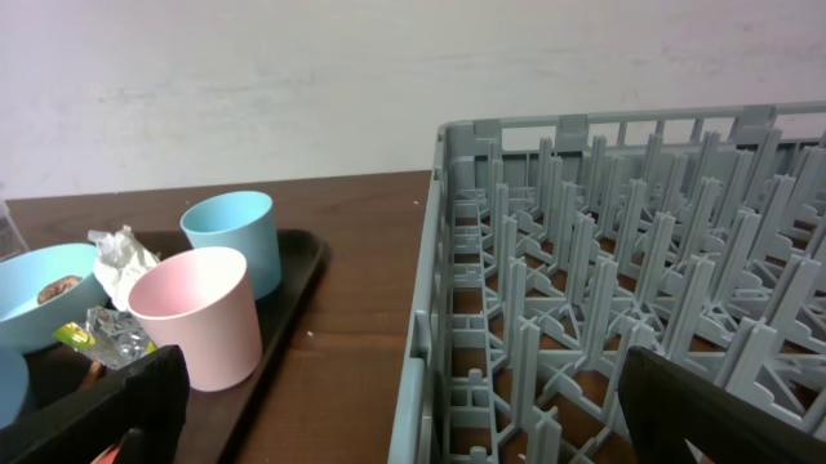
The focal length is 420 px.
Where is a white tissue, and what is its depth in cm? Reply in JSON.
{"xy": [124, 262], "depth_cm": 39.0}
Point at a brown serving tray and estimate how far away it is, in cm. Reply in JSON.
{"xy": [220, 410], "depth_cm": 28.7}
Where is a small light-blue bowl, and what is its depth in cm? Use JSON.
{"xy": [30, 271], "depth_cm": 40.7}
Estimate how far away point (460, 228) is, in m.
0.44
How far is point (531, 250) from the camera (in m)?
0.40
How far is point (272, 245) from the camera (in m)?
0.38
